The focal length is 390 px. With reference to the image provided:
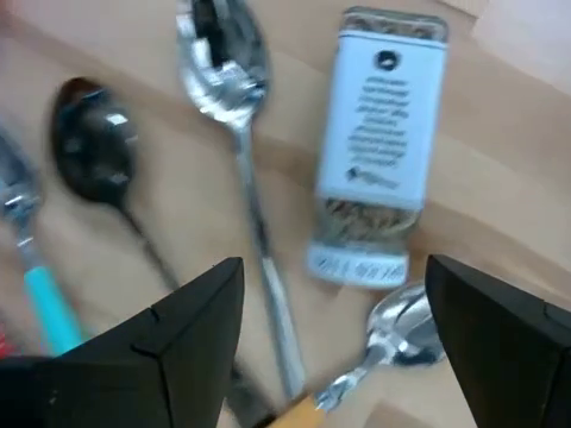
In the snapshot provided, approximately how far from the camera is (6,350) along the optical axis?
207 mm

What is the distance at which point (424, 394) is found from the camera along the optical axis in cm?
19.1

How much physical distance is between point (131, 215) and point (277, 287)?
0.268 feet

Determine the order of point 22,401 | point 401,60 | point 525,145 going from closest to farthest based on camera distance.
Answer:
point 22,401 < point 401,60 < point 525,145

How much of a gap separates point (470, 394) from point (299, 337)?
11.4 centimetres

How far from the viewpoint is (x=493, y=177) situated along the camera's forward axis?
0.181 meters

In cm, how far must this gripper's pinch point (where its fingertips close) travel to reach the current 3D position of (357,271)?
4.4

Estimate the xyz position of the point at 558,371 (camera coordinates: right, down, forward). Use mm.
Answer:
(45, 26, 61)

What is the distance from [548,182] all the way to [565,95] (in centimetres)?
4.2

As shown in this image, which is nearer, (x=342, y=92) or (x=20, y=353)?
(x=342, y=92)

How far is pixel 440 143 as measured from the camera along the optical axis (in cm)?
18.2

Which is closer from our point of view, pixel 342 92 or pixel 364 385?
pixel 342 92

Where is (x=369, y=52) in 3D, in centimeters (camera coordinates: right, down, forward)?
(3.2, -6.1, 14.3)

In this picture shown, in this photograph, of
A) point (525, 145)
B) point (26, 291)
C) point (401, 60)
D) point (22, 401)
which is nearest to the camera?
point (22, 401)

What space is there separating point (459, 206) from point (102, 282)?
18.3 cm

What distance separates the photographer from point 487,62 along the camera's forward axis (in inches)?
7.00

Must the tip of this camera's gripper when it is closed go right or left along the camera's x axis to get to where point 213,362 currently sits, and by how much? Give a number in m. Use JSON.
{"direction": "left", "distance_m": 0.032}

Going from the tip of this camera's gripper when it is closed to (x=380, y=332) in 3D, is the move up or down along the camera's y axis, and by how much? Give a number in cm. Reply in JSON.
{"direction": "down", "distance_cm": 4.0}

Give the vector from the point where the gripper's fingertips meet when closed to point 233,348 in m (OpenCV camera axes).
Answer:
(-0.030, 0.015, -0.012)

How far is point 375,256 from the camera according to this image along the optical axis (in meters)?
0.150

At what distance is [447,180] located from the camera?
18.3 centimetres

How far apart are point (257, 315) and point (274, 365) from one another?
27 millimetres

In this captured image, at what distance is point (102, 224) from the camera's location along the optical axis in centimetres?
20.2

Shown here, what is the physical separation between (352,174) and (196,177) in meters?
0.086

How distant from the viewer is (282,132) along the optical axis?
0.190 meters

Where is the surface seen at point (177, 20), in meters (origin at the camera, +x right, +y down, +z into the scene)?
(-0.052, -0.095, 0.192)
